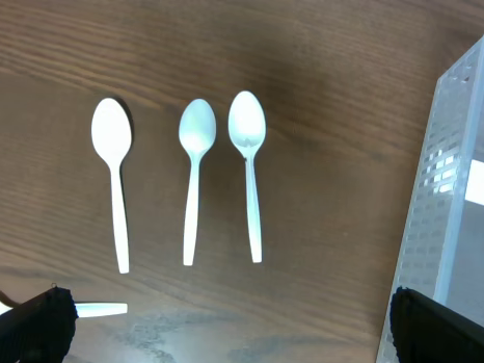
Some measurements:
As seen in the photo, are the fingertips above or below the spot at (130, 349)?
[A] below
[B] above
B
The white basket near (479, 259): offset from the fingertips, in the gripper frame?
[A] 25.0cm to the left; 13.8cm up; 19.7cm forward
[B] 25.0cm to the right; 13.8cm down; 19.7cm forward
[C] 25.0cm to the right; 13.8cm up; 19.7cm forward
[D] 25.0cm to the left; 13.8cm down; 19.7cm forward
B
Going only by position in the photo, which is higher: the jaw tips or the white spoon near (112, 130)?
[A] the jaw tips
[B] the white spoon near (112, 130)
B
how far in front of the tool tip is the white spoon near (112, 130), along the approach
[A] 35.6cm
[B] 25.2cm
B
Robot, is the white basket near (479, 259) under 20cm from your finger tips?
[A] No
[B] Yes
A
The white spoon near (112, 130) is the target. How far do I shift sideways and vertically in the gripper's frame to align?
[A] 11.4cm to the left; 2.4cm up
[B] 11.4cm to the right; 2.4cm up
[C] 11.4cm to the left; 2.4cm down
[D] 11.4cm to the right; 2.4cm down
C
